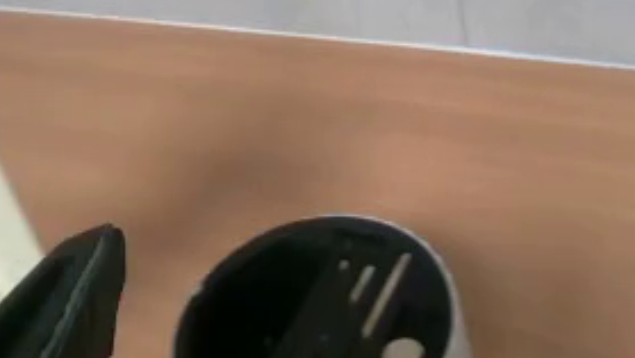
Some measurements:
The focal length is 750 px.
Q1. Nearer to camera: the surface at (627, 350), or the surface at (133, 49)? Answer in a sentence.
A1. Between the surface at (627, 350) and the surface at (133, 49), the lens is nearest to the surface at (627, 350).

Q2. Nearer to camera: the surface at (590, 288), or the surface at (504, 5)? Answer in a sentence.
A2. Between the surface at (590, 288) and the surface at (504, 5), the lens is nearest to the surface at (590, 288).

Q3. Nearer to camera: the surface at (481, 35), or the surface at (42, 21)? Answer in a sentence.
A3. Between the surface at (481, 35) and the surface at (42, 21), the lens is nearest to the surface at (481, 35).

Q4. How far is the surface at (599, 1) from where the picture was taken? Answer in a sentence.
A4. From the viewpoint of this photo, the surface at (599, 1) is 0.699 m away.

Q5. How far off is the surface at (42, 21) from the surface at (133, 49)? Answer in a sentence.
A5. The distance of the surface at (133, 49) from the surface at (42, 21) is about 0.204 m.

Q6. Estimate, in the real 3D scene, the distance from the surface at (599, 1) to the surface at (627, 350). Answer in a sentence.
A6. From the surface at (599, 1) to the surface at (627, 350) it is 0.335 m.

